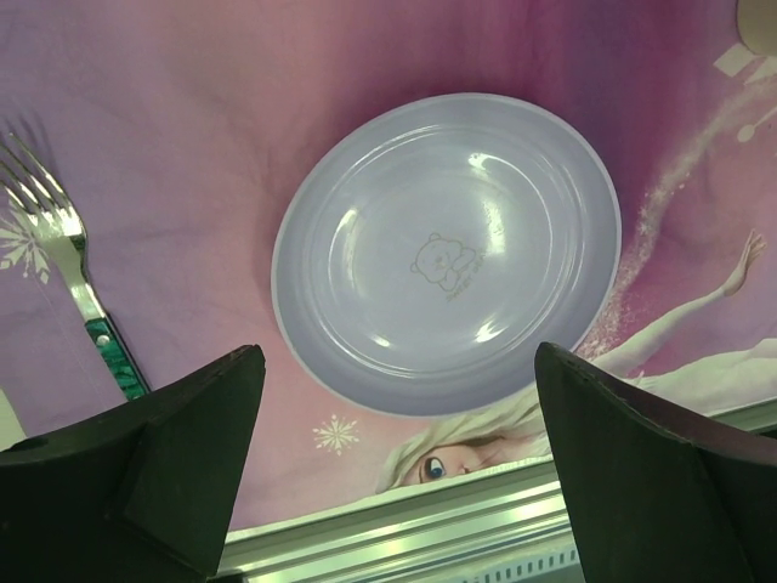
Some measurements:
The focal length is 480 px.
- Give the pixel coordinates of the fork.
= x=73, y=273
